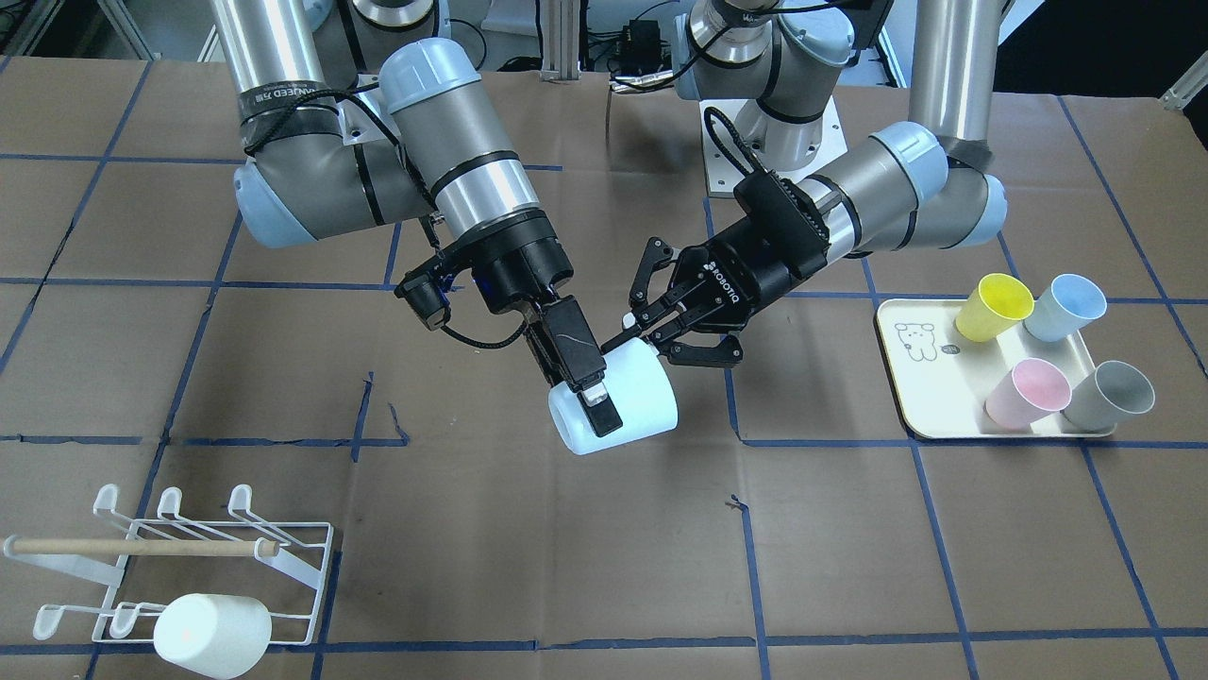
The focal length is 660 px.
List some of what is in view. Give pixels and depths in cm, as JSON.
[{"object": "pink cup", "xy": [1035, 389], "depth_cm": 87.9}, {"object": "black power adapter", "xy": [645, 49], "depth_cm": 221.0}, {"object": "grey cup", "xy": [1114, 393], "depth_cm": 88.2}, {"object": "aluminium frame post", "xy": [561, 19], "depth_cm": 109.3}, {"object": "yellow cup", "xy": [998, 303], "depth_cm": 93.5}]
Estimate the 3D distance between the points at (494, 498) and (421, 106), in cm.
48.5
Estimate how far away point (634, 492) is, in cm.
82.5
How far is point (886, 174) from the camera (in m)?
0.543
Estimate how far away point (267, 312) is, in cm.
93.2
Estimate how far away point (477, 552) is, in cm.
78.0
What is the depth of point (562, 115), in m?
1.148
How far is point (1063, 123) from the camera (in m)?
1.211
